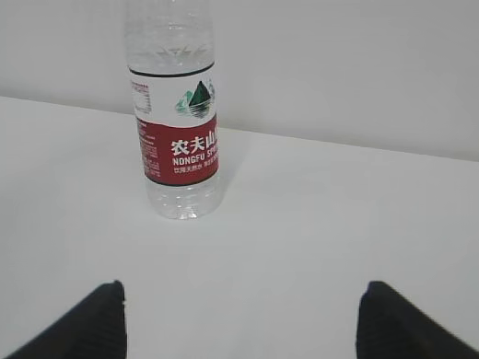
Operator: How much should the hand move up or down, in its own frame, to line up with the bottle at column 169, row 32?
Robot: up 0.052 m
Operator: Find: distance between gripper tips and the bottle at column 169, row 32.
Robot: approx. 0.236 m
